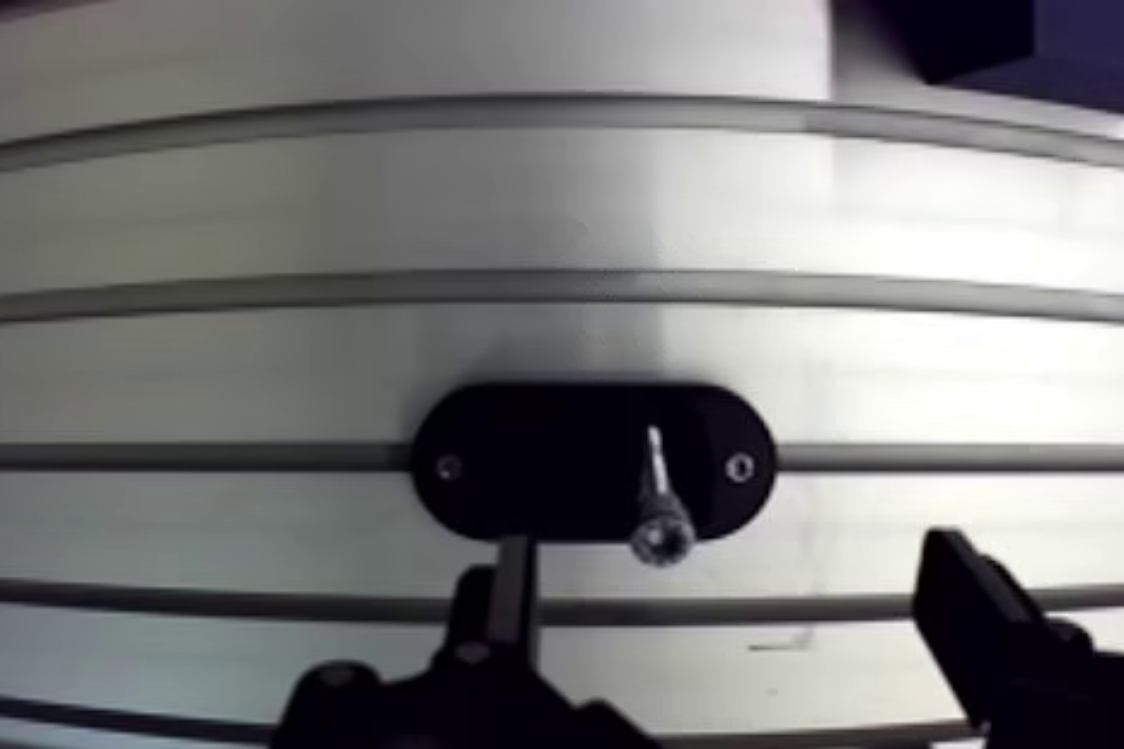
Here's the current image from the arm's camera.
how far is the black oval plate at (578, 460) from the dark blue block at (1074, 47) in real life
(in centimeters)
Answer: Roughly 16.8 centimeters.
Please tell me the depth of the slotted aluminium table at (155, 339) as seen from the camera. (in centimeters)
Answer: Roughly 26.2 centimeters.
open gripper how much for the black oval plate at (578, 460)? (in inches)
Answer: About 1.8 inches across.
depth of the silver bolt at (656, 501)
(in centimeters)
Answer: Roughly 22.6 centimeters from the viewpoint.
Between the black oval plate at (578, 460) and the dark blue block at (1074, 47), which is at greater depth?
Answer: The black oval plate.
